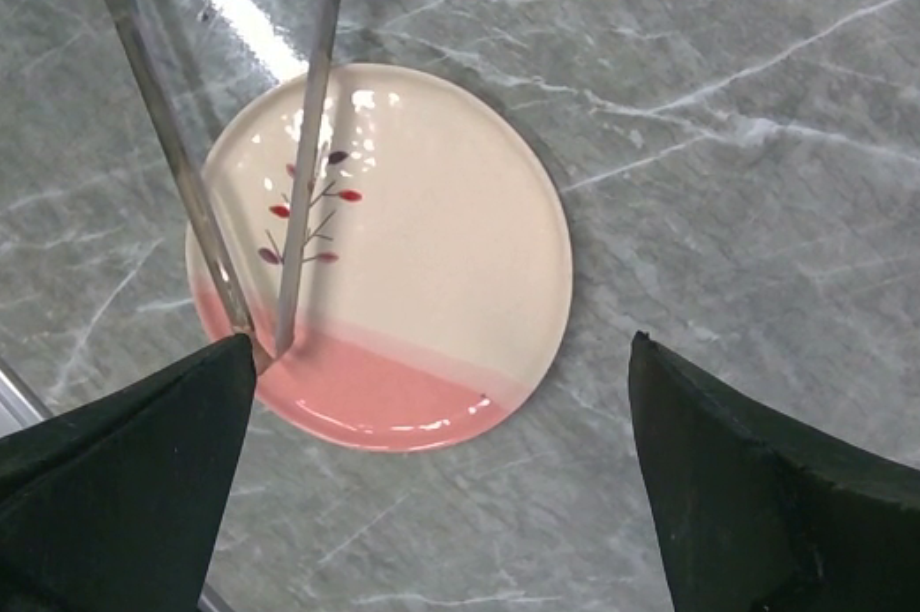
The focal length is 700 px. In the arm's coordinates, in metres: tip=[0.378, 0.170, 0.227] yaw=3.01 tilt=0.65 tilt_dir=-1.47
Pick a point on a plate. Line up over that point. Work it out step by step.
Plate: at (431, 323)
Spot straight below the gripper: (527, 202)
Offset right in the image ≈ -0.050 m
Offset up in the image ≈ -0.066 m
Image right, in the arm's axes = (cos(yaw), sin(yaw)) = (cos(3.01), sin(3.01)) = (-0.991, 0.131)
Image up, in the arm's axes = (-sin(yaw), cos(yaw)) = (-0.131, -0.991)
Move = offset right × image right + offset up × image up = -0.050 × (-0.991, 0.131) + (-0.066) × (-0.131, -0.991) = (0.058, 0.059) m
Goal = tip + move = (0.378, 0.170) + (0.058, 0.059) = (0.436, 0.229) m
Length of the move = √(0.058² + 0.059²) = 0.083 m
Already lined up (within 0.02 m)? 0.083 ≥ 0.02, so no
